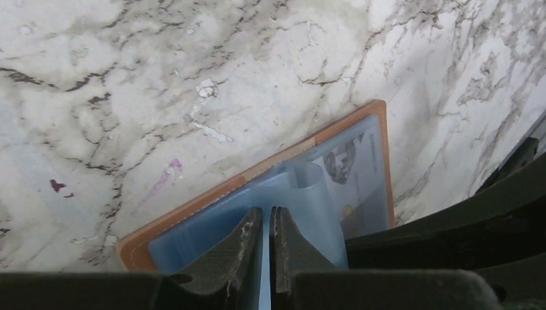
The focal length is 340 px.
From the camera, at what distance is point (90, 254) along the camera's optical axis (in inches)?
4.76

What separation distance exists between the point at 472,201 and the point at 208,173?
122mm

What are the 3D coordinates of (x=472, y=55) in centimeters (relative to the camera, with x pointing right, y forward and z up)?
(15.7, 26.3, 7.8)

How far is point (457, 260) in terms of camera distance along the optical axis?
158 mm

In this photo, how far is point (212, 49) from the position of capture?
0.436 feet

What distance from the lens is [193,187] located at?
140 millimetres

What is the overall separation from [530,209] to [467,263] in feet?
0.132

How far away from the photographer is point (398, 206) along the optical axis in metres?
0.244

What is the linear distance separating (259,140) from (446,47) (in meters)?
0.165

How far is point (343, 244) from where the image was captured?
172mm

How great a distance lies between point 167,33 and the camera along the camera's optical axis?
122mm

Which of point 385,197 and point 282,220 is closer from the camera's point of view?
point 282,220

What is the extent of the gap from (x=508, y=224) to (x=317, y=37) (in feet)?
0.394

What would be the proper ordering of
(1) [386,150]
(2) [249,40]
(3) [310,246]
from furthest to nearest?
(1) [386,150] → (2) [249,40] → (3) [310,246]

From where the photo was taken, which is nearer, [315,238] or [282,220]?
[282,220]

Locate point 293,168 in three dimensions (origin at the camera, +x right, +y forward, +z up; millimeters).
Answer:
(10, 164, -7)

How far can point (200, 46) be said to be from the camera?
0.130m

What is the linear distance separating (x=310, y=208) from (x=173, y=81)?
8.1 cm

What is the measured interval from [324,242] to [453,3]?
18.8 cm

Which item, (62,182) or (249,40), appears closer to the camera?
(62,182)

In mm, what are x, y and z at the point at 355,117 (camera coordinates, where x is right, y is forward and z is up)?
(46, 190, 21)

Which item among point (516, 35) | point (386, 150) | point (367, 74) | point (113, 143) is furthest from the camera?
point (516, 35)

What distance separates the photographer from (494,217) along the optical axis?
14.0 centimetres
